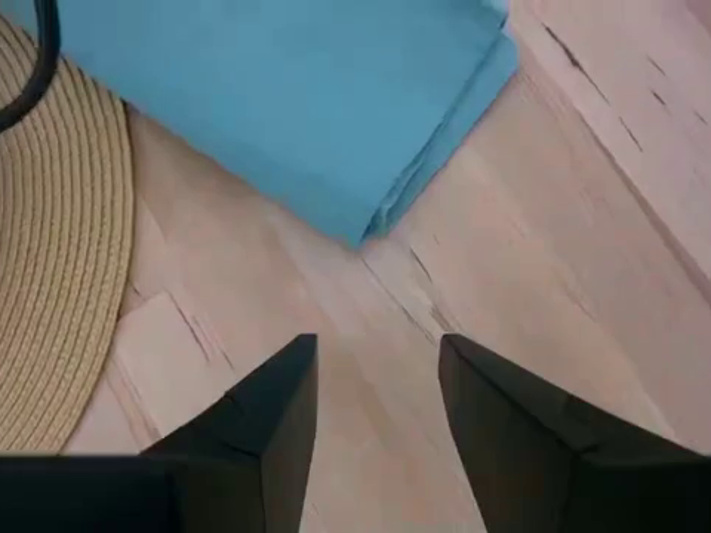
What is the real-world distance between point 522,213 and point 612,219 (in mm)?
34

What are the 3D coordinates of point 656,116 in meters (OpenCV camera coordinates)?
(0.120, -0.060, 0.196)

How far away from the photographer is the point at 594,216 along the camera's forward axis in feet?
0.64

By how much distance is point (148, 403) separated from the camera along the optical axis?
20.1cm

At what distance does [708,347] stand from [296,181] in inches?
6.67

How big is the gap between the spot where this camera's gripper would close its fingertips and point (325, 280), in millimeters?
94

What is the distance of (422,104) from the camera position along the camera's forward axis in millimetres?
195

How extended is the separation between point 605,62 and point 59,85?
0.799 feet

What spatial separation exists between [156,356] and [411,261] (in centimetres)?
11.6

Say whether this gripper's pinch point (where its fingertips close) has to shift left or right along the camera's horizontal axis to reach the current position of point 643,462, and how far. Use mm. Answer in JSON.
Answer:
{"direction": "right", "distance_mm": 24}

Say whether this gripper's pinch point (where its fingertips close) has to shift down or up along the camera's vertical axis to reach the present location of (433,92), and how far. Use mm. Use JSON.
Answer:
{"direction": "up", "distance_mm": 89}

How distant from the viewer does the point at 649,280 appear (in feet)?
0.62

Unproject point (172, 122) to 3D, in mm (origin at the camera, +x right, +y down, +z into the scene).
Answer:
(-79, -62, 203)

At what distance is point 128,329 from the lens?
0.20 metres

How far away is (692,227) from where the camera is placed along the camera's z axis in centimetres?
19.0

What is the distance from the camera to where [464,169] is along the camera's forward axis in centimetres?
20.1

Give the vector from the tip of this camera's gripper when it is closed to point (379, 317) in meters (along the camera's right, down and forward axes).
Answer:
(0.004, 0.002, 0.087)

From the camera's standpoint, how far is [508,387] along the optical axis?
78 mm

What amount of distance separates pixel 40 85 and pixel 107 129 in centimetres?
4.0

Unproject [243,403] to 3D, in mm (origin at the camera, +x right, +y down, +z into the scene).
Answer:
(-17, 20, 70)

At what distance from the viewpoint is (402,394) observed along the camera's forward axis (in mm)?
192

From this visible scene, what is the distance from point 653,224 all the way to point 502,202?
58 millimetres
